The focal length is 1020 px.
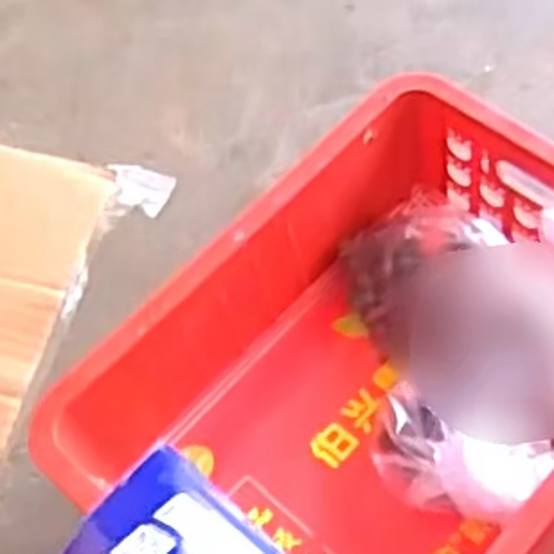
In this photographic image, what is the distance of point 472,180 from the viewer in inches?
28.54

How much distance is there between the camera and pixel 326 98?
0.91m

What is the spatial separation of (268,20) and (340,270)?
332 mm

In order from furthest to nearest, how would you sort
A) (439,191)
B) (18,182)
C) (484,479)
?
(439,191), (18,182), (484,479)

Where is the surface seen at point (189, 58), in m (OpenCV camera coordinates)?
(-0.082, -0.206, 0.957)

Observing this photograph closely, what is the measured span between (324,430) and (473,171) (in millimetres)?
211

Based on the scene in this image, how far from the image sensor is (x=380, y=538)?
66.3 cm

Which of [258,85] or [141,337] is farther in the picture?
[258,85]

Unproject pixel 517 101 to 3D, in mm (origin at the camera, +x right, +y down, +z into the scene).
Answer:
(214, -156, 887)

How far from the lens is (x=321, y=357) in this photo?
73.1 cm

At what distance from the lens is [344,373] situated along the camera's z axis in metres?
0.72

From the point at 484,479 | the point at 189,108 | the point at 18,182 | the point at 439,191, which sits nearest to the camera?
the point at 484,479

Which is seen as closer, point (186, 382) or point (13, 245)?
point (13, 245)

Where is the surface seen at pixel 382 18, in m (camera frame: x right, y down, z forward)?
(0.099, -0.244, 0.945)

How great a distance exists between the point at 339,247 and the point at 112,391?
19.5 cm

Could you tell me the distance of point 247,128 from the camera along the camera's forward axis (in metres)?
0.91

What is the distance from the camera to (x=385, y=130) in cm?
70.5

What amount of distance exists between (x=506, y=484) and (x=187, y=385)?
9.19 inches

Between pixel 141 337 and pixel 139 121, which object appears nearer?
pixel 141 337

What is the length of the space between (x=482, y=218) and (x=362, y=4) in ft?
1.04

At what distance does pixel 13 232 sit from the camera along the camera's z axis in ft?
2.08

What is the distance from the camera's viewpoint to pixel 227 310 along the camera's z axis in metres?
0.68

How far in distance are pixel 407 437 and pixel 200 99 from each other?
1.384 feet
